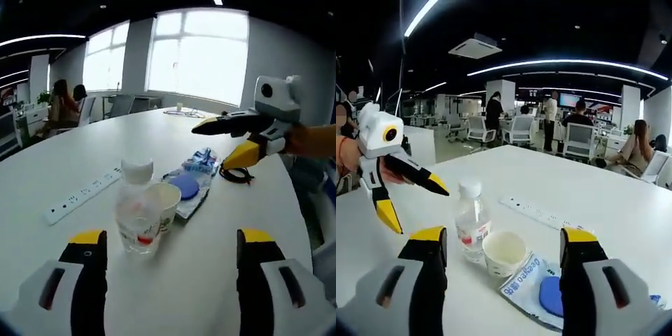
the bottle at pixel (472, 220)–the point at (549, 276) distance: 18 centimeters.
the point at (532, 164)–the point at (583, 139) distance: 180 centimeters.
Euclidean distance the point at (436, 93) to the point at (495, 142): 353 centimeters.
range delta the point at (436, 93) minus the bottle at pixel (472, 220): 451 centimeters.
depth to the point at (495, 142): 343 centimeters.
